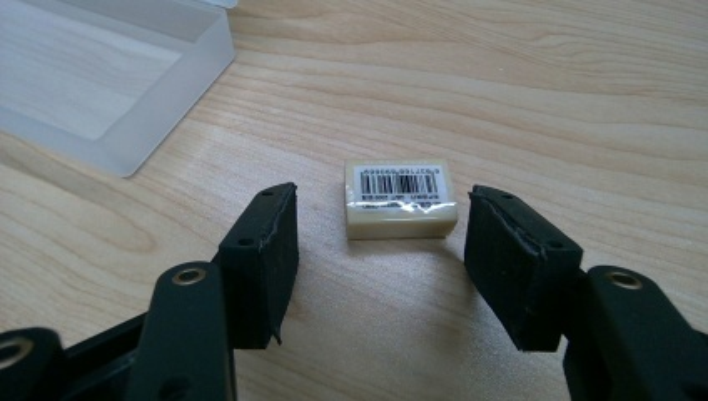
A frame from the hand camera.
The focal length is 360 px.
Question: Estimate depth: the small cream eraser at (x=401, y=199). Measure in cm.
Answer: About 10.6 centimetres.

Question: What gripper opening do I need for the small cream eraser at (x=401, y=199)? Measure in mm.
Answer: roughly 30 millimetres

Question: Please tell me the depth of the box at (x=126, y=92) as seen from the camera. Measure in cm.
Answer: Roughly 14.0 centimetres.

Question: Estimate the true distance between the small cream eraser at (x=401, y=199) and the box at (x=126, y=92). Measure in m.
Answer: They're about 0.116 metres apart.

